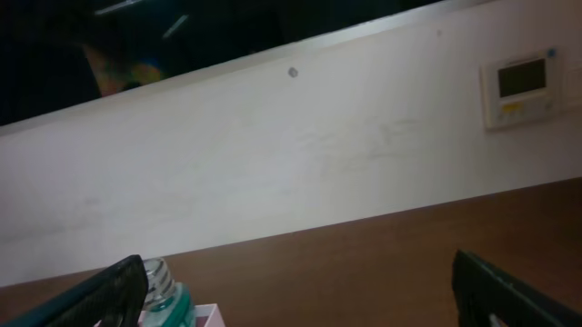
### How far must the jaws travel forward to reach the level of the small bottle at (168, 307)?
approx. 118 mm

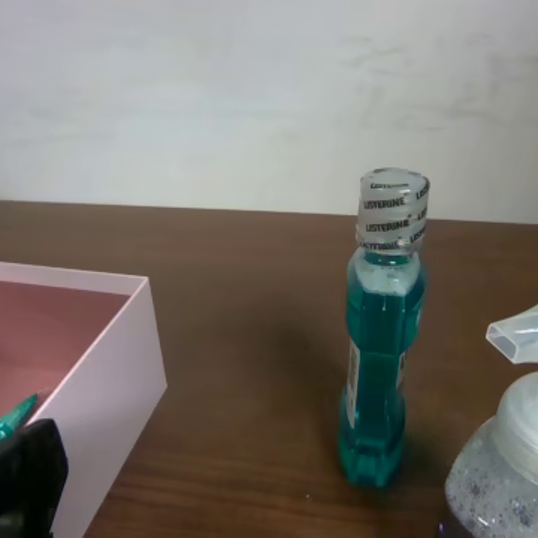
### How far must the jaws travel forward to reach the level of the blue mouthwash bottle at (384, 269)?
approx. 125 mm

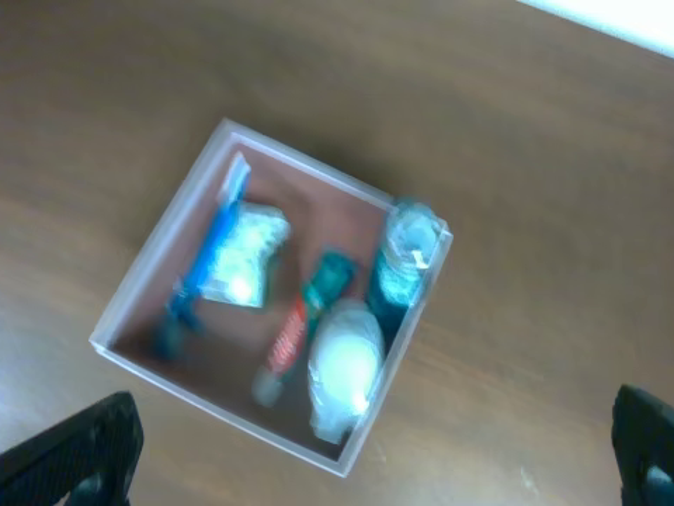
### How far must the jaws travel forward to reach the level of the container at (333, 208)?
approx. 326 mm

